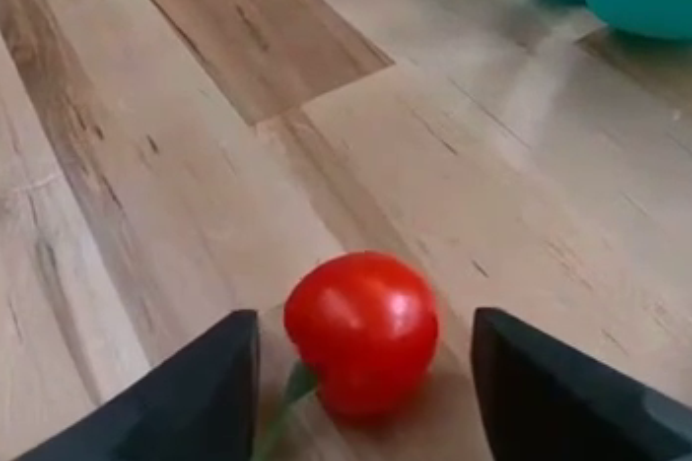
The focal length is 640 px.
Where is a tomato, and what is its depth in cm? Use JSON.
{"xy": [359, 329], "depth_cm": 9.7}
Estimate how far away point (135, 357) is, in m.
0.12
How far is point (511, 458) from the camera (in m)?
0.09
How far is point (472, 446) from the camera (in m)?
0.10
